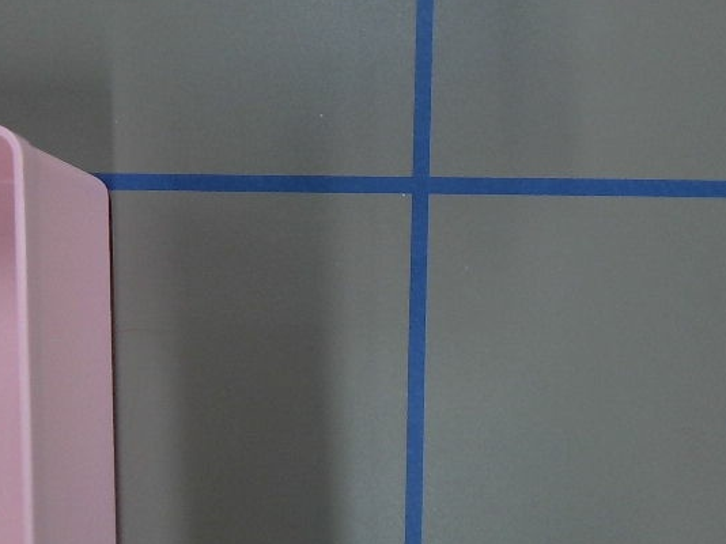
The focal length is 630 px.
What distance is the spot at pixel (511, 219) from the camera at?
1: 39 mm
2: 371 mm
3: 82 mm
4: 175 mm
2
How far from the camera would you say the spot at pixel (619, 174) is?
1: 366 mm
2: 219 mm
1
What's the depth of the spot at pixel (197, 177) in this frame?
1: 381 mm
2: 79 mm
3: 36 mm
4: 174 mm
1
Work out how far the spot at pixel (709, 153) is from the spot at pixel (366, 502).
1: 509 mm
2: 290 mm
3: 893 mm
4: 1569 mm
2
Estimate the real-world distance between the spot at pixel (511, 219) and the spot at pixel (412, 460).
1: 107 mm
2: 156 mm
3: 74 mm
2
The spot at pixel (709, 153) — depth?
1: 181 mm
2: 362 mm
2
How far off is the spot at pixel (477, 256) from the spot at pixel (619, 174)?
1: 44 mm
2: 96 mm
2
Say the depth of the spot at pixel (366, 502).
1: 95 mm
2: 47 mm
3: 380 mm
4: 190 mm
3
